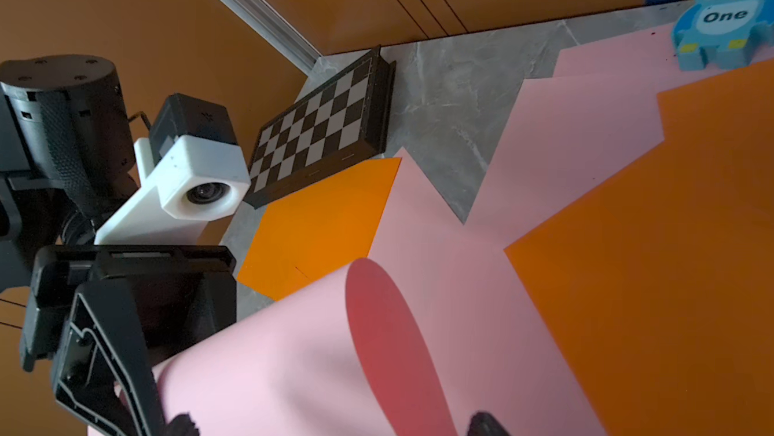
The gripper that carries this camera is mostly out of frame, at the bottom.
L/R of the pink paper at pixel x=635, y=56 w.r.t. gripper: right
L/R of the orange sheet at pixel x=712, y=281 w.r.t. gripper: right
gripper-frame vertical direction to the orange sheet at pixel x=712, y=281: down
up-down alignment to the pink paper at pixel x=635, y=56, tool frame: 5.1 centimeters up
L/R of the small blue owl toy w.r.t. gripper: right
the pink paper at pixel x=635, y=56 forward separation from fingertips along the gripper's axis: 28.4 centimeters
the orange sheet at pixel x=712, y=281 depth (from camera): 23.3 centimeters
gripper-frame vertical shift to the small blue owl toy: 7.8 centimeters up
